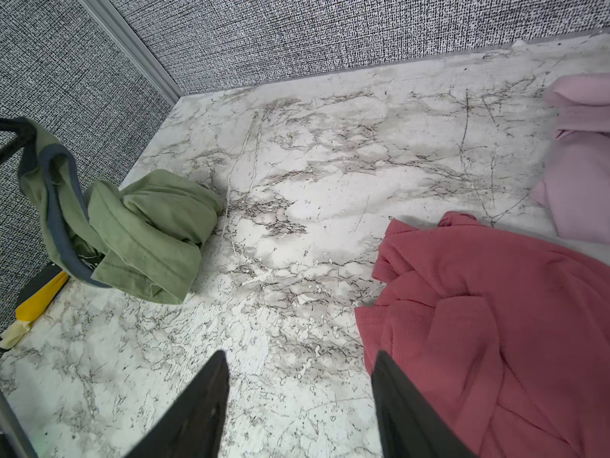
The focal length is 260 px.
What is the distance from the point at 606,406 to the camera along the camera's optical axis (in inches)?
6.48

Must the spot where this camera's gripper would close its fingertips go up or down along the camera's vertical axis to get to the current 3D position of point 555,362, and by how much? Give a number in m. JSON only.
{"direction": "down", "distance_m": 0.038}

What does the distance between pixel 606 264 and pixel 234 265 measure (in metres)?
0.378

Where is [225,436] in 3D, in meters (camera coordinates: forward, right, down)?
(0.279, -0.085, 0.207)

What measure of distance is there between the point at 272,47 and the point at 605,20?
0.518 meters

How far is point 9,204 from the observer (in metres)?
0.520

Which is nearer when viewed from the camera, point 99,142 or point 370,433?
point 370,433

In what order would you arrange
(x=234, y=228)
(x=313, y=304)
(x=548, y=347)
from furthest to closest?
(x=234, y=228)
(x=313, y=304)
(x=548, y=347)

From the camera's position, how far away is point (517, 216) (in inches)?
10.37

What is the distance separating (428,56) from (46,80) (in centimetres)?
77.4

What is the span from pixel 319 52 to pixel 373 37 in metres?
0.110

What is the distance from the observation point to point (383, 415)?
86 millimetres

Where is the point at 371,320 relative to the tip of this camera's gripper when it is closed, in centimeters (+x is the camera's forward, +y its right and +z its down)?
(16.3, 6.8, 3.7)

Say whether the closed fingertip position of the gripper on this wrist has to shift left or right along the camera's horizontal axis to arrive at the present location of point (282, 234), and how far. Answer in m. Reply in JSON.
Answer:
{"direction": "left", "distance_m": 0.031}

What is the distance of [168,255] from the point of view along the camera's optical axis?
13.11 inches

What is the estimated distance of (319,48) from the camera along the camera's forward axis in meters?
0.503

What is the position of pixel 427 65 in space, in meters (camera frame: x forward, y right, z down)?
(0.404, 0.196, -0.246)

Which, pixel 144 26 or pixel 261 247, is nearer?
pixel 261 247

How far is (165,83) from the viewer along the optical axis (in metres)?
0.724

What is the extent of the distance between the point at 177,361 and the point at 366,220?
304 mm

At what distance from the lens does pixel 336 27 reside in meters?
0.460

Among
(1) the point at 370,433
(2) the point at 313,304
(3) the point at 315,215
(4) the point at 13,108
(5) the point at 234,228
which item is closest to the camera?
(1) the point at 370,433

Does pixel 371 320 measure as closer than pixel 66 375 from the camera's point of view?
Yes

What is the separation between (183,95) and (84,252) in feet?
1.934

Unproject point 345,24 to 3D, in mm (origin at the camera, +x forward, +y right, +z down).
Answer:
(452, 72, -345)

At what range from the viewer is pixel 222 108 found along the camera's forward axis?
1.954ft

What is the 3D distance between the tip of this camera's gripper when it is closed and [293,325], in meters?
0.216
